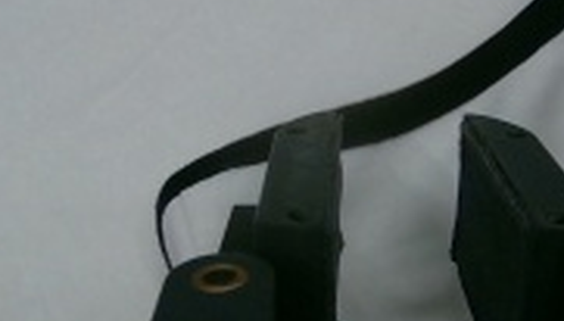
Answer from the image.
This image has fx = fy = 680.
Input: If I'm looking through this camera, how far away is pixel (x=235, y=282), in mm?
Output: 72
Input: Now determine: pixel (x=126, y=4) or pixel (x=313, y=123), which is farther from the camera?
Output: pixel (x=126, y=4)
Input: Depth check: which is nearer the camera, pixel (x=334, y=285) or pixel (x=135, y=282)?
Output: pixel (x=334, y=285)
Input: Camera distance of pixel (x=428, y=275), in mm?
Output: 132
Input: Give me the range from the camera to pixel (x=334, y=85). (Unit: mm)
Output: 154
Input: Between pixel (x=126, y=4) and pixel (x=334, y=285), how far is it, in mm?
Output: 117
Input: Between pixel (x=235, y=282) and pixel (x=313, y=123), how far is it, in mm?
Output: 42
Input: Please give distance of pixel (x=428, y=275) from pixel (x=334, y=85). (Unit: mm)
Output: 48
